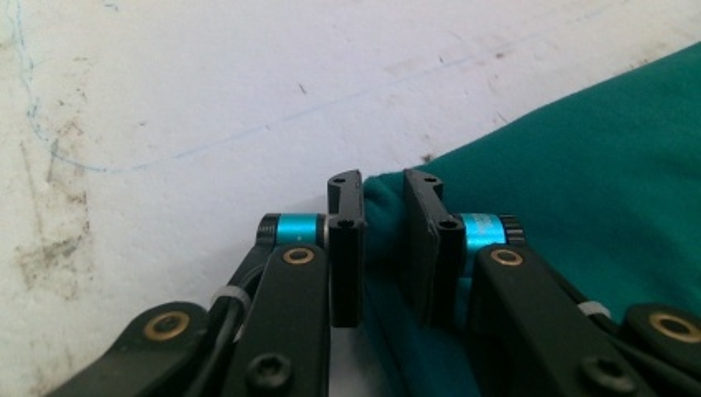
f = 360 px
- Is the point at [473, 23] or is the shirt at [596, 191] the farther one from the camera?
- The point at [473, 23]
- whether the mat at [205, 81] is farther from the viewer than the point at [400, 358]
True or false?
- True
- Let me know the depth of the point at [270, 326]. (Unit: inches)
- 2.1 in
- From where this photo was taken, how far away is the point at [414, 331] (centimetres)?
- 8.6 cm
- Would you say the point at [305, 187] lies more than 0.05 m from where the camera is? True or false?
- True
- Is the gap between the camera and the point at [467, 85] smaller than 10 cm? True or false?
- False
